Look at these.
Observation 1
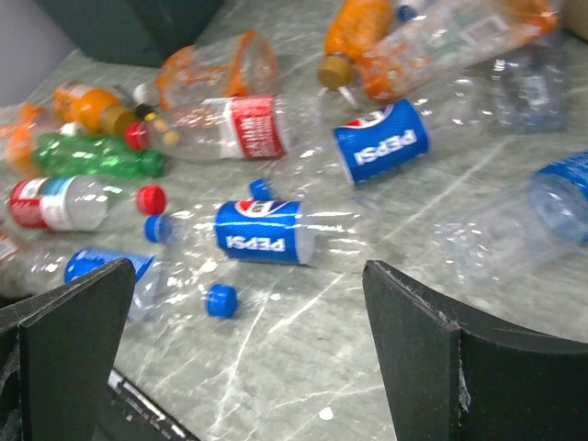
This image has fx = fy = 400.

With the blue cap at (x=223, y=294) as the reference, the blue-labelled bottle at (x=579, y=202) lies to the right in the picture.
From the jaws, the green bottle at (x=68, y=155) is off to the left as seen in the photo.
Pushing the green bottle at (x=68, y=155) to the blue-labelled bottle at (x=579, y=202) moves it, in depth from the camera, closer
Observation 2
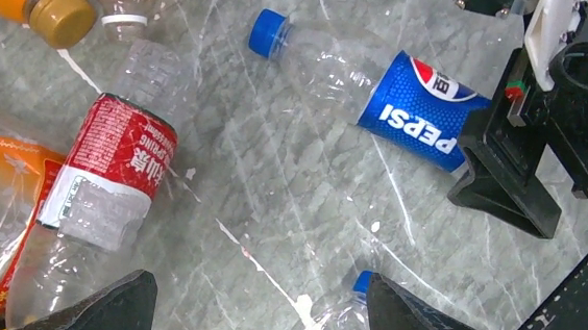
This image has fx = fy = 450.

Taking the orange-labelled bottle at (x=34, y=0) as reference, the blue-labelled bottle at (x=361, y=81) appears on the right side in the photo.
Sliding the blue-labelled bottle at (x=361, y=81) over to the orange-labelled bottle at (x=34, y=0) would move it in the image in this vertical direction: up.
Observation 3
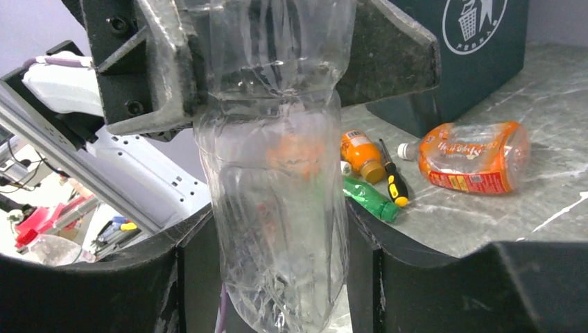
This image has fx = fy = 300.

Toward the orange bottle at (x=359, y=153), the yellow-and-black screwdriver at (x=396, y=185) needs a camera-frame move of 5cm left, 6cm up and 7cm forward.
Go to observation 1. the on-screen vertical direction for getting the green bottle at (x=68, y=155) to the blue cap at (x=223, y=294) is down
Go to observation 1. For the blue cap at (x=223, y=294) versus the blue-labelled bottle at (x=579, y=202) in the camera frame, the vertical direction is down.
